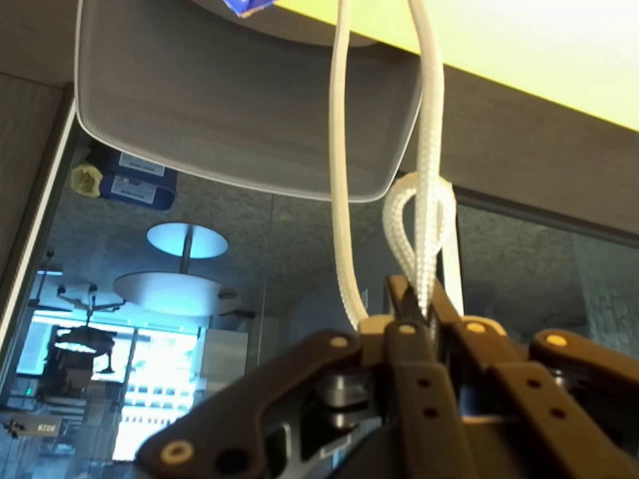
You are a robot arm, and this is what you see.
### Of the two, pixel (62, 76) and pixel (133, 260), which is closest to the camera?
pixel (62, 76)

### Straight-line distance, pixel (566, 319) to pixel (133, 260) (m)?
about 3.51 metres

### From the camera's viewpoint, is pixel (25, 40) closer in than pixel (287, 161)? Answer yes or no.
no

